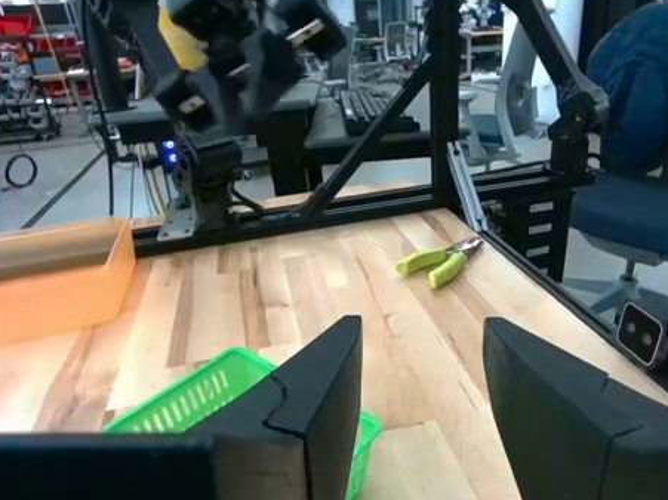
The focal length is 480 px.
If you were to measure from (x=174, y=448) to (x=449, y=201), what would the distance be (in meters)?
0.759

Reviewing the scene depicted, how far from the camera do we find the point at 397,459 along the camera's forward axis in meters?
0.343

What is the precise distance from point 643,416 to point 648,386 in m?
0.392

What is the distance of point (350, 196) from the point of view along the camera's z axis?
0.803 meters

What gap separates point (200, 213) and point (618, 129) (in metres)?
1.505

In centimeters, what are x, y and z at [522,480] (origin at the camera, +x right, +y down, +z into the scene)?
(3.3, 4.1, 8.2)

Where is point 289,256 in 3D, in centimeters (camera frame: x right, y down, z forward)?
(-5.9, 0.9, 66.8)

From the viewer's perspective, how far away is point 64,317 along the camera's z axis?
21.52 inches

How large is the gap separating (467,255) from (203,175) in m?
0.376

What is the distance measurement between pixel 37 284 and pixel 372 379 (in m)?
0.366

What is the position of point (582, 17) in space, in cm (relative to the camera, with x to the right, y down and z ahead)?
(169.7, -159.5, 311.1)

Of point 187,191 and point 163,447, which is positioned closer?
point 163,447

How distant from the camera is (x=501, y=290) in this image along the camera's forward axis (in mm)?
530

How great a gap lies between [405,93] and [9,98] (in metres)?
4.848

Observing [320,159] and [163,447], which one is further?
[320,159]

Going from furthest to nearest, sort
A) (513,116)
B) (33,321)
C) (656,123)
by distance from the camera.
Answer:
(513,116)
(656,123)
(33,321)

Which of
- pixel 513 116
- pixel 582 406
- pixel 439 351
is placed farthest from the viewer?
pixel 513 116

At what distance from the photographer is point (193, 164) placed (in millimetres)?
668

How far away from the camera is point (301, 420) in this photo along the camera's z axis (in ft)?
0.204

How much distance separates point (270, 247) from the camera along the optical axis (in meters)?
0.699

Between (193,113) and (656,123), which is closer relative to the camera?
(193,113)

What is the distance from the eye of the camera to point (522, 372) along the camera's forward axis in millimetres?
80

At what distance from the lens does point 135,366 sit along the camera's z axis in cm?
48.4
